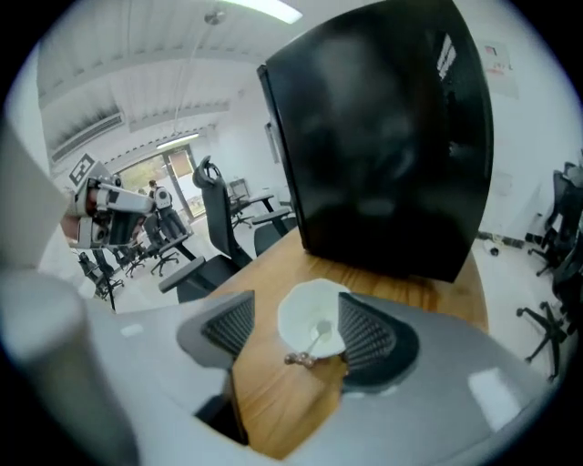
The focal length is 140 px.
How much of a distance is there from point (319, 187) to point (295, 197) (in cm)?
7.3

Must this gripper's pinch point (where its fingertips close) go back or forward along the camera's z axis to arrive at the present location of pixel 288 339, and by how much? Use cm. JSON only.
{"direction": "forward", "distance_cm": 3.3}

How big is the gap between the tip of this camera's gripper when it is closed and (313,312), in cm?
13.3

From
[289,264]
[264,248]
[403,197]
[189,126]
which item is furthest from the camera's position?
[189,126]

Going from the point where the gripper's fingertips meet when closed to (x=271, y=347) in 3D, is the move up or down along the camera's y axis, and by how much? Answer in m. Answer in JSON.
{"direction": "down", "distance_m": 0.158}

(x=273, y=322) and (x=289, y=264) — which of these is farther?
(x=289, y=264)

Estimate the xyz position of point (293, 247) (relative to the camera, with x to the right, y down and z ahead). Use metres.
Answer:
(0.004, 0.063, 0.447)

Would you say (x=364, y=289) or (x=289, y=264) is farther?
(x=289, y=264)

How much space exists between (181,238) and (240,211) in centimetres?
189.5

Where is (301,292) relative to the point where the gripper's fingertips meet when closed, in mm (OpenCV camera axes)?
(20, 47, 93)

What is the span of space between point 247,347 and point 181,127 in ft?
15.432

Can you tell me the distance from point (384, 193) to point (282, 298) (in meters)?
0.288

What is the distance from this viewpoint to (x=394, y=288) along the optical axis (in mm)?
228

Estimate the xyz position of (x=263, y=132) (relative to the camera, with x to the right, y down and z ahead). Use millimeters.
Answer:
(-561, -1874, 2328)

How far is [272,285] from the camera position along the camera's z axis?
0.327m

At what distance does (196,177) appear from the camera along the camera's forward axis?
0.683m

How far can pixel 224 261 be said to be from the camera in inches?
36.87

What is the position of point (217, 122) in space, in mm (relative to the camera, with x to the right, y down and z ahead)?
(-2118, -2983, 2996)

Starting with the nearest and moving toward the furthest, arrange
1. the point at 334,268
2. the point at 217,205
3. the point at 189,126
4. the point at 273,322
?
1. the point at 273,322
2. the point at 334,268
3. the point at 217,205
4. the point at 189,126

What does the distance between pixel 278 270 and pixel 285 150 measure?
303 millimetres

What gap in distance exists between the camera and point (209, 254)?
216.9 centimetres

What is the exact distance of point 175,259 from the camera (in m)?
2.039

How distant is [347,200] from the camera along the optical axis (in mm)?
241

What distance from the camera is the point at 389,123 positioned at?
0.441 ft

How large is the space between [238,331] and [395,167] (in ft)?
0.852

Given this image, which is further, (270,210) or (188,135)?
(188,135)

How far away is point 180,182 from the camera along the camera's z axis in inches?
132.97
